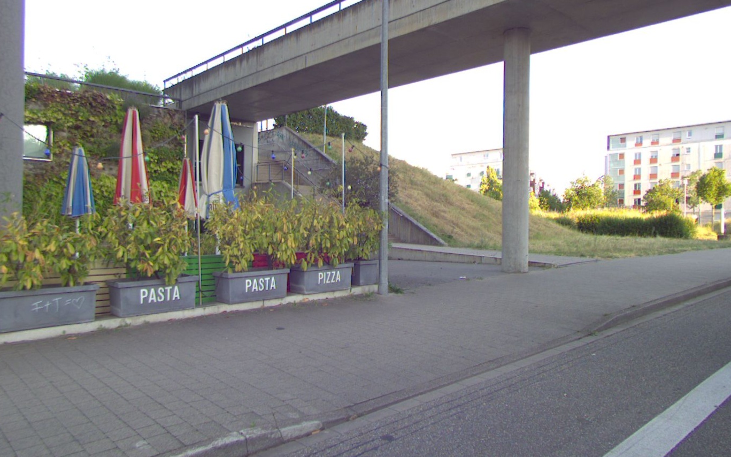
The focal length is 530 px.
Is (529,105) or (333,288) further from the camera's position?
(529,105)

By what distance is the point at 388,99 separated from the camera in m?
8.96

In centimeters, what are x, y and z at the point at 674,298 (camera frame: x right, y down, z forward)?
(506, 111, 912)

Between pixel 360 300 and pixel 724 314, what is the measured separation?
5.37m

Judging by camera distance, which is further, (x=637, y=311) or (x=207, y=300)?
(x=637, y=311)

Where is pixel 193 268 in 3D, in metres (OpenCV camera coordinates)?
(-2.41, 0.55, 7.30)

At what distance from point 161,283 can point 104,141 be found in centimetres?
1477

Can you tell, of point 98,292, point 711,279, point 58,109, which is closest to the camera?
point 98,292

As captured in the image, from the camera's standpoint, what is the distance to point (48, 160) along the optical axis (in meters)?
17.7

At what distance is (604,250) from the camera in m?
18.4

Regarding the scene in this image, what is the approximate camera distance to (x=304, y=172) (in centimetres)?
2616

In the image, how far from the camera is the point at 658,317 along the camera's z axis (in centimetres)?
794

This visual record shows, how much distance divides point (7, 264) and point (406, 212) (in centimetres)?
1693

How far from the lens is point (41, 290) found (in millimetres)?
5514

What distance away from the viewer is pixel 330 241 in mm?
8090

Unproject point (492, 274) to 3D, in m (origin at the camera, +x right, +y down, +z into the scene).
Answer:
(2.75, 0.95, 11.82)

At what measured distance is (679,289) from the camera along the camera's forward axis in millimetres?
9805

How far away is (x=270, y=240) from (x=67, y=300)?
2720 millimetres

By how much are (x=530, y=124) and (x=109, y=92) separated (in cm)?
1756

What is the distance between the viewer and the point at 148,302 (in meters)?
6.34

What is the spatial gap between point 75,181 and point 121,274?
1008 cm

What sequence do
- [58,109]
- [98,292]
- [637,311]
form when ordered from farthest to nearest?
[58,109] > [637,311] > [98,292]

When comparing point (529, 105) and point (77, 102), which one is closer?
point (529, 105)
